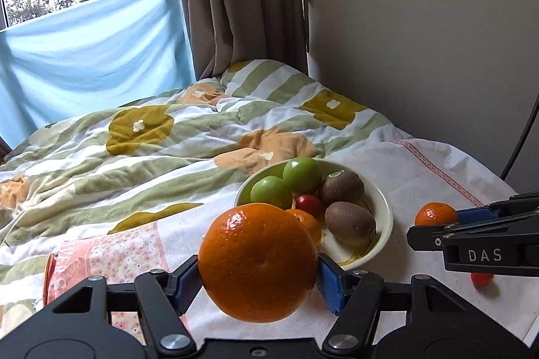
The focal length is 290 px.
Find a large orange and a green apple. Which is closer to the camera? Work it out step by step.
Large orange: at (258, 265), depth ≈ 11.7 cm
Green apple: at (271, 190), depth ≈ 34.7 cm
Comparison: 11.7 < 34.7
Answer: large orange
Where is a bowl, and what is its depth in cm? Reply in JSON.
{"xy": [345, 253], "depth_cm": 32.1}
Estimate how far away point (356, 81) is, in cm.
119.3
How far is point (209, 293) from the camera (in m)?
0.12
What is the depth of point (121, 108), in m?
0.98
